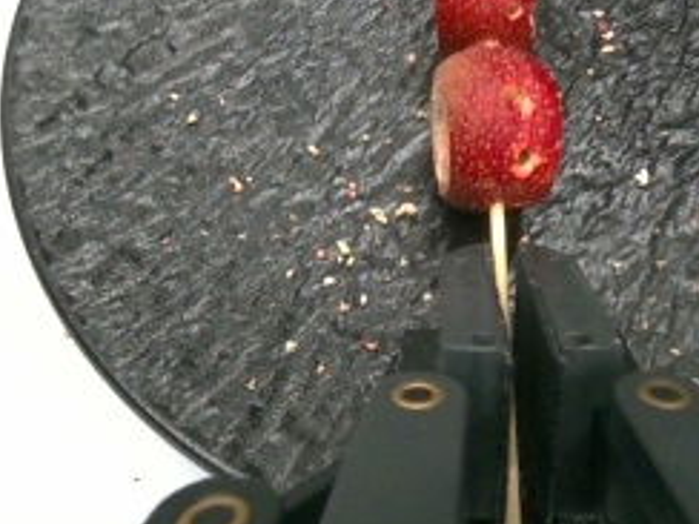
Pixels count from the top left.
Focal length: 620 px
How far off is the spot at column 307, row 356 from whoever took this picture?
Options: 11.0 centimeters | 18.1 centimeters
11.0 centimeters
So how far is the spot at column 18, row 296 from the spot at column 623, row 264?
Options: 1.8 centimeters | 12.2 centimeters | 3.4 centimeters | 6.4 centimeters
12.2 centimeters
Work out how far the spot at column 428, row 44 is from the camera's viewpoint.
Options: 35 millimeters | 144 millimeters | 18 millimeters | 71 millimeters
144 millimeters
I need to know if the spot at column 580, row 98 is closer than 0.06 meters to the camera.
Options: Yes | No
No
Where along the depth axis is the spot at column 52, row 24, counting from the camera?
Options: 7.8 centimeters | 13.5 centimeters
13.5 centimeters
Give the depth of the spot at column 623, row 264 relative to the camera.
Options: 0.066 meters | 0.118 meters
0.118 meters
